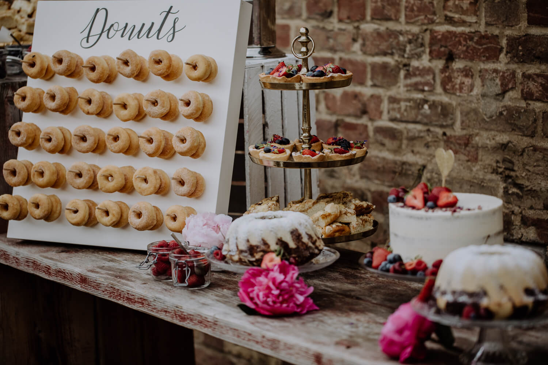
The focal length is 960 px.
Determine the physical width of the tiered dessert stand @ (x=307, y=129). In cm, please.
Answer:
Around 30 cm
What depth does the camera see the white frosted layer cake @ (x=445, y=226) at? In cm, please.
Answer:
Around 202 cm
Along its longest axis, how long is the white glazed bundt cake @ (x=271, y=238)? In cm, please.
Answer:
Around 21 cm
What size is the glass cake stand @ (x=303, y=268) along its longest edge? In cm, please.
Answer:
Around 29 cm
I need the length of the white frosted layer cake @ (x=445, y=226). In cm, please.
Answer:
Around 24 cm
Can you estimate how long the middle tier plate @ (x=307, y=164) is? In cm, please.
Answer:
Around 27 cm
